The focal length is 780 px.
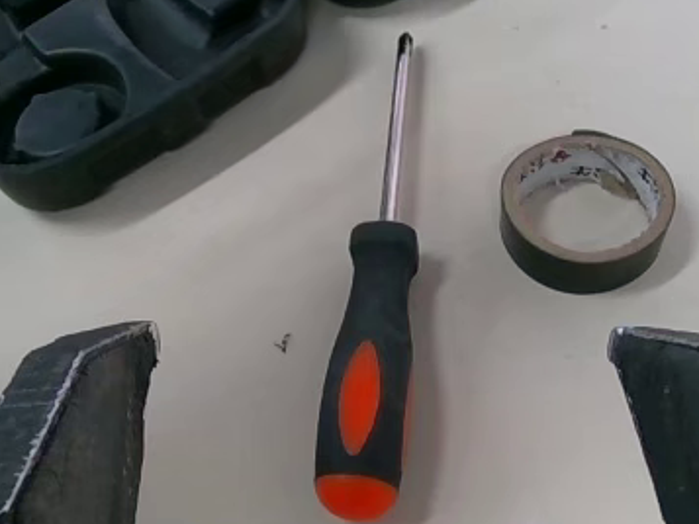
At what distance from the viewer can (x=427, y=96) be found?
0.285 m

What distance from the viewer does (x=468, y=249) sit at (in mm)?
248

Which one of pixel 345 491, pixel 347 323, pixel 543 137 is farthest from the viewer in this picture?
pixel 543 137

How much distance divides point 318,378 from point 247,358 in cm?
2.4

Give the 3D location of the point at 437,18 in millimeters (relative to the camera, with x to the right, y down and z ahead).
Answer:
(34, -93, 306)

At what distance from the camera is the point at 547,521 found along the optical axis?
198mm

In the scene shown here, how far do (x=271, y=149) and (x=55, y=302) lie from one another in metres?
0.093

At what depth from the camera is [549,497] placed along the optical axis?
0.201m

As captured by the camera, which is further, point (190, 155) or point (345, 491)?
point (190, 155)

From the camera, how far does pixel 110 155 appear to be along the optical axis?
0.879 feet

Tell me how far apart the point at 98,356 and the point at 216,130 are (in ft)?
0.747

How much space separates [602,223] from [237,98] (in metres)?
0.138

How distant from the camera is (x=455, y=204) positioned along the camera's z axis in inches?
10.16

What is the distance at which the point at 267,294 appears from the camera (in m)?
0.255

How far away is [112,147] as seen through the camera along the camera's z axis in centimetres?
26.6

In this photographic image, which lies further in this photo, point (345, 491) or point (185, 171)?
point (185, 171)

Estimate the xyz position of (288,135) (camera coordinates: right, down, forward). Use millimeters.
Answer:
(-22, -46, 289)

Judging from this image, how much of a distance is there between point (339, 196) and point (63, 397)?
0.677ft

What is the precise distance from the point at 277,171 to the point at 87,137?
6.5cm

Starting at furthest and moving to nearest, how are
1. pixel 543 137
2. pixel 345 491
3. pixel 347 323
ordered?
pixel 543 137 → pixel 347 323 → pixel 345 491

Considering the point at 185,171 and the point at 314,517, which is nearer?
the point at 314,517

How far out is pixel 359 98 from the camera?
292mm

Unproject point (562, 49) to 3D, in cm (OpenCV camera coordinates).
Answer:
(7.5, -7.4, 28.2)
